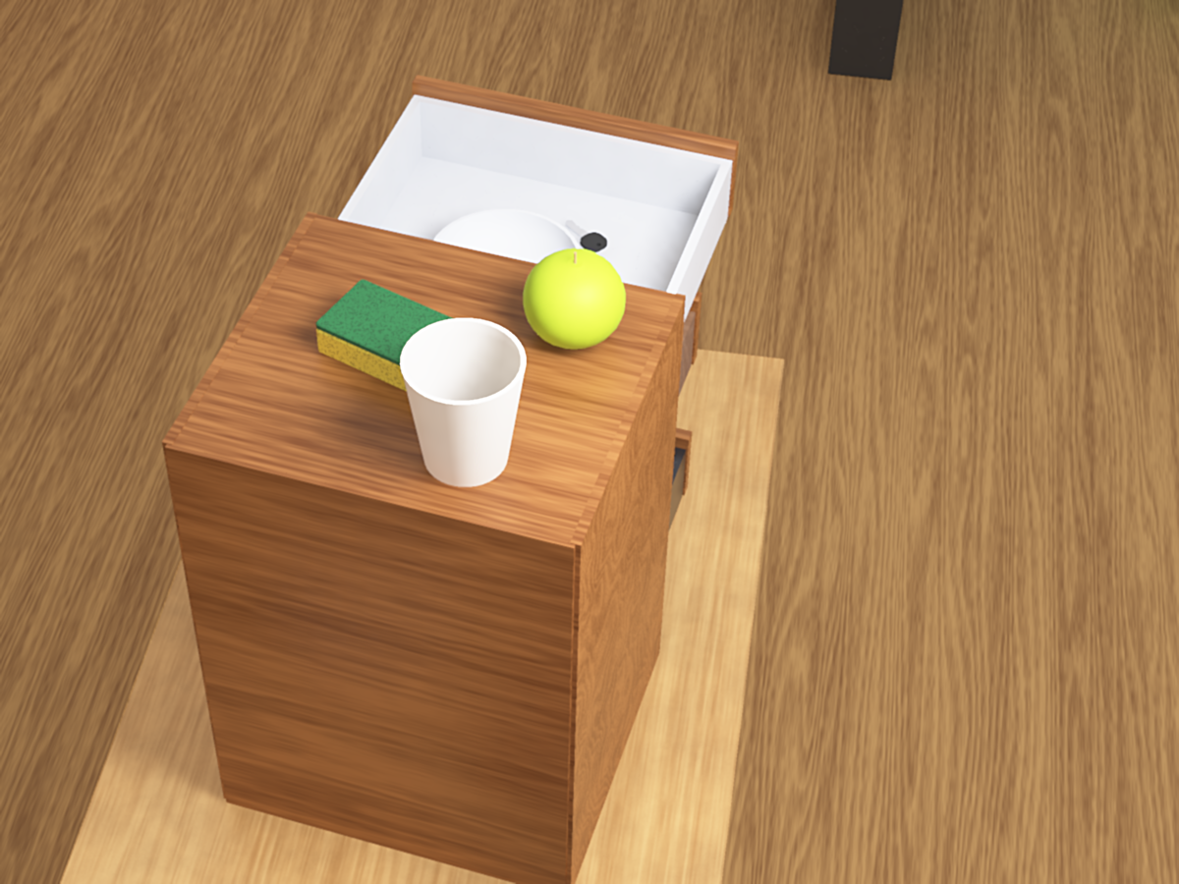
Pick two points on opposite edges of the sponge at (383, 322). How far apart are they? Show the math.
Physical size ≈ 6.9 cm
Edges: (362, 371), (397, 294)
Size in pixels = √((397 - 362)² + (371 - 294)²) = 85 px
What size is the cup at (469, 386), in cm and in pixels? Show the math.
Physical size ≈ 12.0 cm
Edges: (452, 319), (492, 478)
Size in pixels = √((492 - 452)² + (478 - 319)²) = 164 px
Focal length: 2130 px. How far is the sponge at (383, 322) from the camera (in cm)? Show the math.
Depth = focal length × physical size / size in pixels = 2130 × 6.9 / 85 = 172.9 cm
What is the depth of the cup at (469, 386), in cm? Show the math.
Depth = focal length × physical size / size in pixels = 2130 × 12.0 / 164 = 155.9 cm
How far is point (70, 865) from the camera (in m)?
1.86
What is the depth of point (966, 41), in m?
4.07
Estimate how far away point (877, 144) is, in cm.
383.6
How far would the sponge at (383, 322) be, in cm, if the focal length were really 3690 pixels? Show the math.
Depth = focal length × physical size / size in pixels = 3690 × 6.9 / 85 = 299.5 cm
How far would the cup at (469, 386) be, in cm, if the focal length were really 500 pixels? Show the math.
Depth = focal length × physical size / size in pixels = 500 × 12.0 / 164 = 36.6 cm
